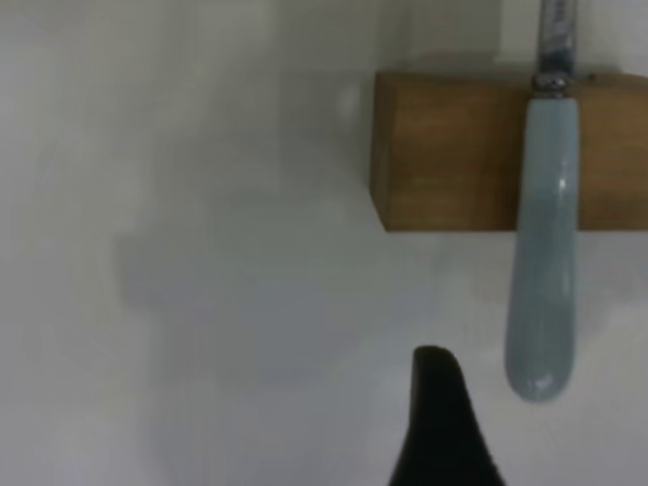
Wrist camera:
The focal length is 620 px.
Q1. Depth to the handle, please. Tell me briefly.
A1. Its depth is about 0.130 metres.

Q2. Please report the distance between the lens and the spot at (178, 317). Tell me briefly.
A2. Looks like 0.183 metres.

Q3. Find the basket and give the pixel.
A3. I can't see the basket here.

